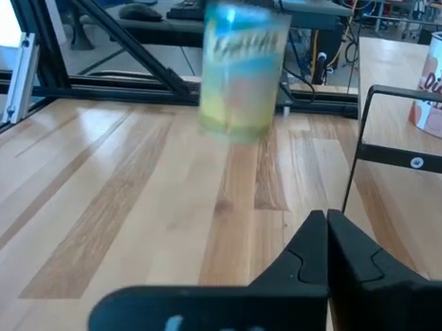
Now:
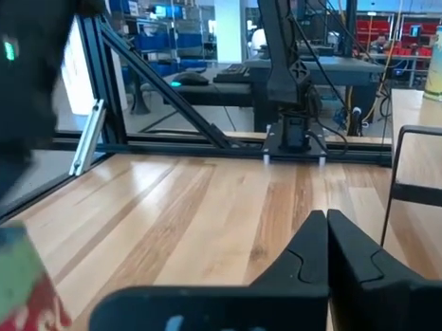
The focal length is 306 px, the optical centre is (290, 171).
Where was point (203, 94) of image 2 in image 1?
[155, 31]
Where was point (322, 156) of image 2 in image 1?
[286, 106]
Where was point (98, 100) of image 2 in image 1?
[27, 33]
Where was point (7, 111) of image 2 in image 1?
moved
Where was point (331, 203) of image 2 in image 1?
[295, 155]
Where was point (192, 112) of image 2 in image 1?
[143, 53]
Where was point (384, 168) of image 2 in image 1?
[348, 119]
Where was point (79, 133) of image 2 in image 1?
[8, 73]
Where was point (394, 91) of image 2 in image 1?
[362, 40]
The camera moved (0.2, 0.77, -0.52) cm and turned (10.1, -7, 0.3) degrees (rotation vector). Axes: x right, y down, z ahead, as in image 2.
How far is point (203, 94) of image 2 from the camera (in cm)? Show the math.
Same point in image 1: (155, 31)
Lens distortion: small
Corrected for the turn = (155, 31) rotated by (-10.1, 7, -0.3) degrees = (204, 97)
Disparity in y = 97 − 94 = 3 px, too small to triangulate
Estimated depth ≈ 99.7 cm
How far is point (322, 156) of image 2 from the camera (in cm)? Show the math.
Same point in image 1: (286, 106)
Lens distortion: small
Corrected for the turn = (286, 106) rotated by (-10.1, 7, -0.3) degrees = (323, 161)
Disparity in y = 161 − 156 = 5 px, too small to triangulate
Estimated depth ≈ 58.9 cm
